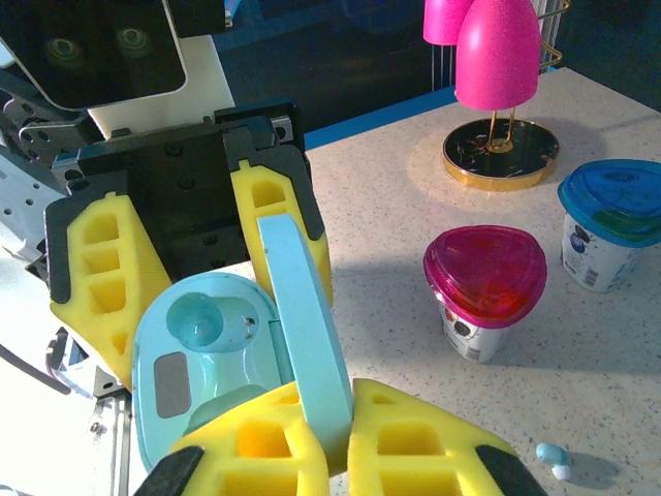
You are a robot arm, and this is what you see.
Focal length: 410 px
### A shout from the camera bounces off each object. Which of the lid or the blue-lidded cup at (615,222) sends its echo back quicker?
the lid

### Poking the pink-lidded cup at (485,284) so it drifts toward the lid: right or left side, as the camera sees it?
right

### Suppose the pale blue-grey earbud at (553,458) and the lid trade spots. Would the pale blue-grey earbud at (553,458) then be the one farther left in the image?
yes

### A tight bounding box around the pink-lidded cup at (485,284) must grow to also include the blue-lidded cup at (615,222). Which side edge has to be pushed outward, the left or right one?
right

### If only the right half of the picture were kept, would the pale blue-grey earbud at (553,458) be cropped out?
no

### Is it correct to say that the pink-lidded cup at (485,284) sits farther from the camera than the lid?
yes

